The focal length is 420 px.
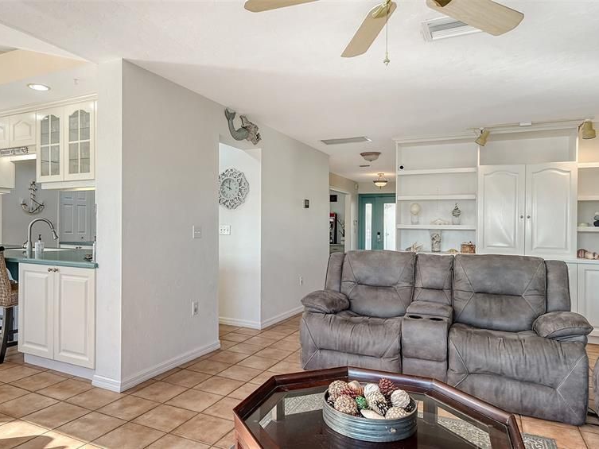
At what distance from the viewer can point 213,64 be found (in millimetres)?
3030

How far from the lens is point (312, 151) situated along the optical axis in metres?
6.21

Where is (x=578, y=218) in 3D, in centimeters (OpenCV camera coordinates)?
(323, -7, 517)

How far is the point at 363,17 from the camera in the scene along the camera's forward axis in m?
2.37

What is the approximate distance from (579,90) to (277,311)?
3.75 meters

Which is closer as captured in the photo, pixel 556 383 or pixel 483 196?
pixel 556 383

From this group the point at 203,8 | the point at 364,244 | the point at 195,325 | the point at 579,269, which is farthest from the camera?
the point at 364,244

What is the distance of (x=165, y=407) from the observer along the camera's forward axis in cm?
271

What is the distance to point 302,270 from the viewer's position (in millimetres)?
5923

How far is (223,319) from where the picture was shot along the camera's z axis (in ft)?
16.6

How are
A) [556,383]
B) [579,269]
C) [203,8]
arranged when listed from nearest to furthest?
[203,8]
[556,383]
[579,269]

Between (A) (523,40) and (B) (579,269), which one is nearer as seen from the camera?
(A) (523,40)

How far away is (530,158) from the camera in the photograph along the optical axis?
522 cm

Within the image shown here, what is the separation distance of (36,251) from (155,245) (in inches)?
55.8

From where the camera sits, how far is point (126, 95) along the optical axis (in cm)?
295

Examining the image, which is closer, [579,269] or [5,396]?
[5,396]

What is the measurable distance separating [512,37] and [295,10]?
1.39 meters

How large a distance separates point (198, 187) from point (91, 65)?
1.30 m

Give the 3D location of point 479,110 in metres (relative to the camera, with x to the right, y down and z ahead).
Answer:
(1.78, -1.14, 4.35)

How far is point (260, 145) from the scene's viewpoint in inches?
190

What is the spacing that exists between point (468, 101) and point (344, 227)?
6.87m

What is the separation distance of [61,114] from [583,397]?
4.53m

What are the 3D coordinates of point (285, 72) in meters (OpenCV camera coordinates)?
(-0.11, -1.16, 3.20)
